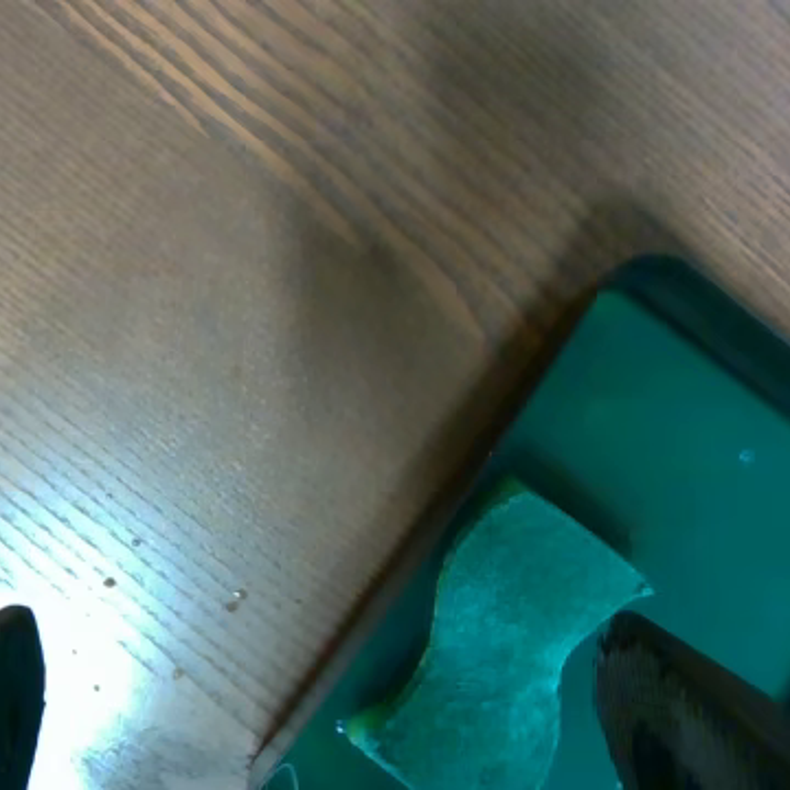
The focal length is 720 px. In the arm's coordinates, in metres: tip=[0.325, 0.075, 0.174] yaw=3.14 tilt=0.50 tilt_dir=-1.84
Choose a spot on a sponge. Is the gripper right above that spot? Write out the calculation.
Sponge: pixel (538, 582)
Where the gripper would land: (251, 491)
Offset right in the image: about 0.103 m
Offset up in the image: about -0.030 m
Image right, in the arm's axes = (cos(yaw), sin(yaw)) = (cos(3.14), sin(3.14)) = (-1.000, 0.002)
Image up, in the arm's axes = (-sin(yaw), cos(yaw)) = (-0.002, -1.000)
Move = offset right * image right + offset up * image up = 0.103 * (-1.000, 0.002) + (-0.030) * (-0.002, -1.000) = (-0.103, 0.030) m
Goal = tip + move = (0.325, 0.075) + (-0.103, 0.030) = (0.222, 0.105) m
Distance to move = sqrt((-0.103)^2 + 0.030^2) = 0.107 m
Lined up (within 0.02 m)? 0.107 >= 0.02, so no
